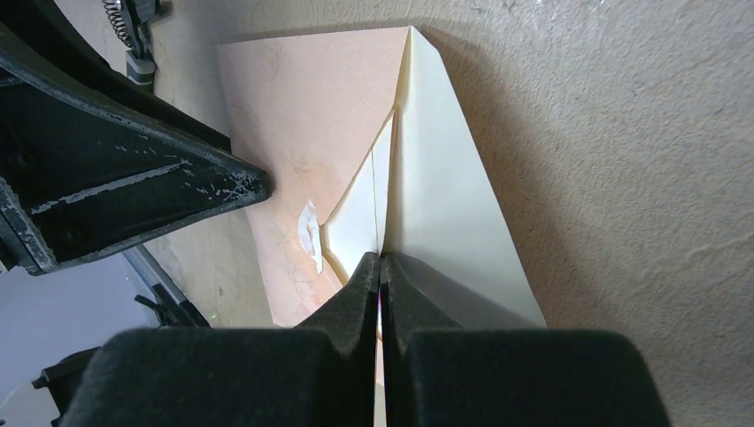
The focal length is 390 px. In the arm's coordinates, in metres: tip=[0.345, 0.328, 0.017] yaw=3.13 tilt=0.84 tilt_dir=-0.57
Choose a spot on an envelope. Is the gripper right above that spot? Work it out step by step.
Envelope: at (349, 122)
Going straight down, the gripper lands at: (386, 282)
Gap right in the picture ≈ -0.013 m
Gap up in the picture ≈ 0.060 m
Picture right, in the arm's axes = (cos(yaw), sin(yaw)) = (cos(3.13), sin(3.13)) = (-1.000, 0.012)
Picture up, in the arm's axes = (-sin(yaw), cos(yaw)) = (-0.012, -1.000)
Move = gap right × picture right + gap up × picture up = -0.013 × (-1.000, 0.012) + 0.060 × (-0.012, -1.000) = (0.012, -0.060) m
New position = tip + move = (0.345, 0.328) + (0.012, -0.060) = (0.357, 0.268) m
Distance to move = √(0.012² + (-0.060)²) = 0.061 m
Lined up (within 0.02 m)? 0.061 ≥ 0.02, so no
